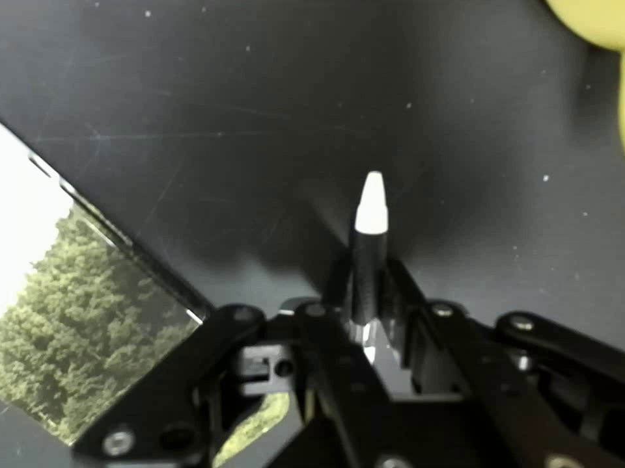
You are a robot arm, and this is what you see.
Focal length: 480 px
depth separation the spot at (245, 359) to the phone at (29, 273) = 35 mm
camera-to-pen at (369, 259) distance = 160 mm
measured depth of the spot at (316, 353) = 106 mm
camera range to the spot at (558, 77) = 156 mm
the pen at (369, 259) → the phone at (29, 273) length = 109 mm
